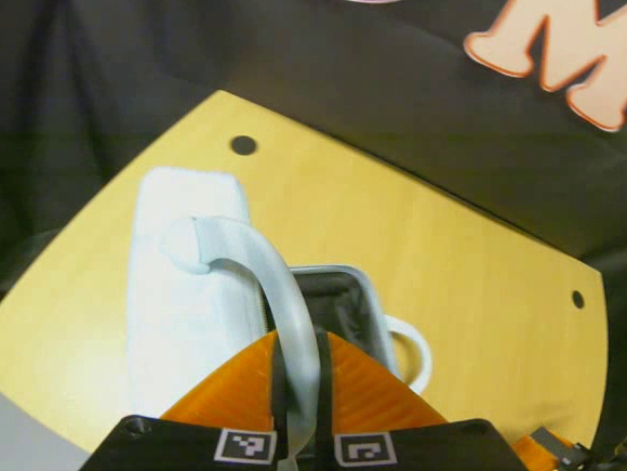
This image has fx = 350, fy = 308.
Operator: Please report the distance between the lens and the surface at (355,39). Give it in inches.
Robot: About 17.2in
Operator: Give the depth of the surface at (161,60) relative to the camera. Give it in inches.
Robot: About 24.5in
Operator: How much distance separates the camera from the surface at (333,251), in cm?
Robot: About 52.4cm
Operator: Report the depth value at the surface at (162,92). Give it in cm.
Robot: About 70.4cm
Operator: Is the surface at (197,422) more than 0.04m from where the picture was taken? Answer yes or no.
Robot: Yes
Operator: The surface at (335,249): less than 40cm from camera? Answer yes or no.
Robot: No
